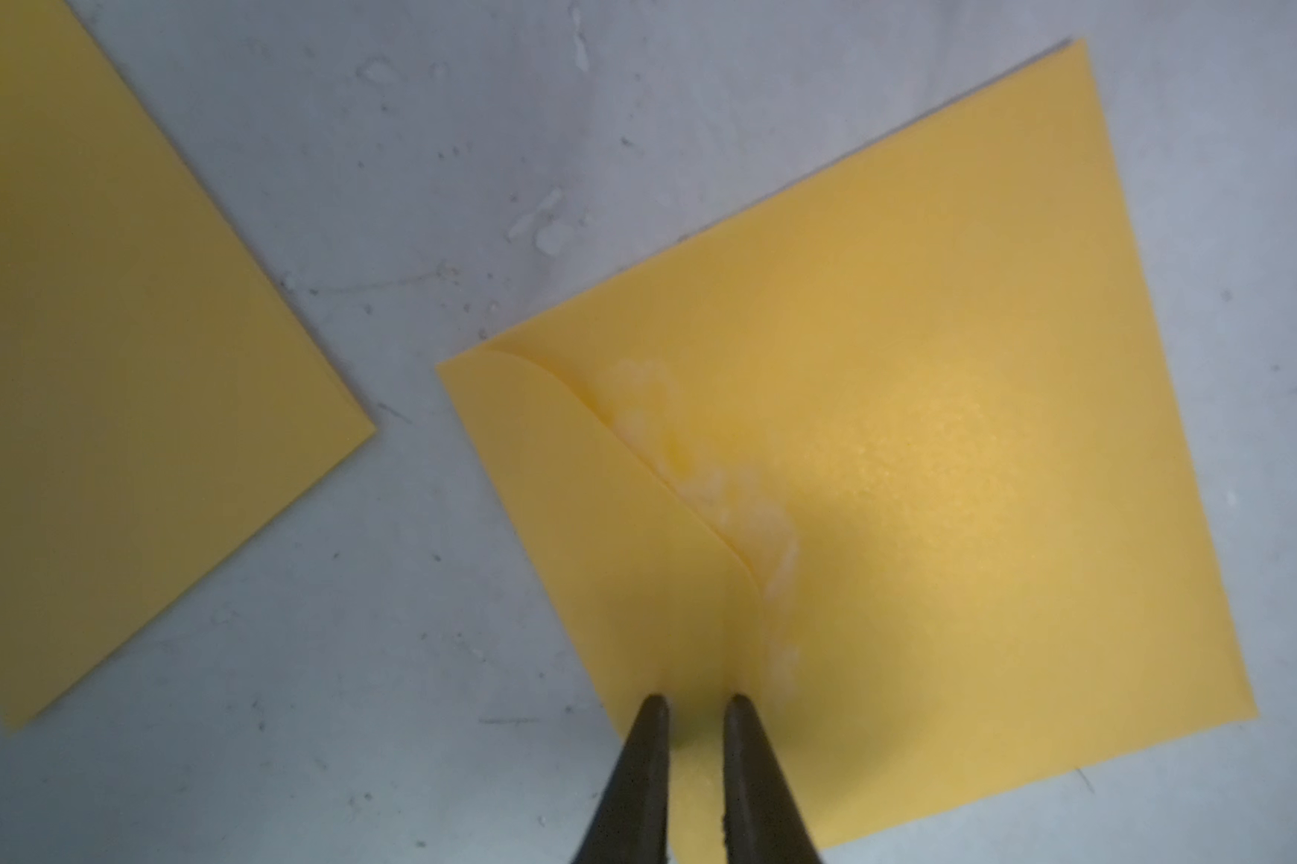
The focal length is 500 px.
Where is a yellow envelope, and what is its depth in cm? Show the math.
Location: (967, 433)
Edges: (584, 664), (1169, 377)
Span in pixels = sqrt((1169 - 584)**2 + (664 - 377)**2) = 652 px
True span ~ 11.2 cm
Distance = focal length * true span / span in pixels = 500 * 11.2 / 652 = 8.6 cm
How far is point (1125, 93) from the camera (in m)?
0.075
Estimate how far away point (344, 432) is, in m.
0.091
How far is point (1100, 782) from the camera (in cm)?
9.5
